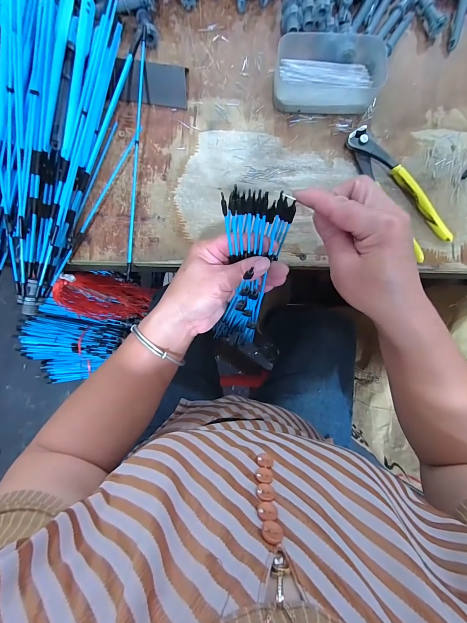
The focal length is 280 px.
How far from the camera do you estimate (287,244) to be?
31.9cm

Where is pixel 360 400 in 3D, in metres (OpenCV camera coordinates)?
(0.269, 0.188, 0.583)

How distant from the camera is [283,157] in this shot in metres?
0.326

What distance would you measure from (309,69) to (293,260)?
23.3cm

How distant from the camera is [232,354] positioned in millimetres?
1086

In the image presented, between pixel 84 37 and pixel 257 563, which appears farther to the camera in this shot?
pixel 84 37

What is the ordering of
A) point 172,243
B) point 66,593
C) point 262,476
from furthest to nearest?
point 172,243, point 262,476, point 66,593

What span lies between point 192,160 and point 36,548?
35.2 cm

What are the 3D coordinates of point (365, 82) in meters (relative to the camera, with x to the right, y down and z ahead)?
(0.157, -0.273, 0.328)

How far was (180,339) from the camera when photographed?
265 mm

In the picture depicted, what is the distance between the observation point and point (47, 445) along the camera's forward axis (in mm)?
251

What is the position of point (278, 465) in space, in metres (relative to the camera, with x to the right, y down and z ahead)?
(0.033, 0.113, 0.202)

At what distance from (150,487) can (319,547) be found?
104 mm

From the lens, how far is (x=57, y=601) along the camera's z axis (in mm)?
127

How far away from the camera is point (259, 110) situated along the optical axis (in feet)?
1.076

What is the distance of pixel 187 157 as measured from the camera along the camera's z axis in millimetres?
321

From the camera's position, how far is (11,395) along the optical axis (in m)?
1.101

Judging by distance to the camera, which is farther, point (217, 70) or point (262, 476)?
point (217, 70)

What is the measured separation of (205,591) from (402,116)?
0.480 m

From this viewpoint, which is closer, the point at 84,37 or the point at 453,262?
the point at 84,37

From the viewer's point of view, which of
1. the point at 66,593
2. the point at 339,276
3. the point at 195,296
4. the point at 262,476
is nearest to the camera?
the point at 66,593

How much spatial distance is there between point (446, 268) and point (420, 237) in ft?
0.156

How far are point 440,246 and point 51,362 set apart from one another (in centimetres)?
106.1
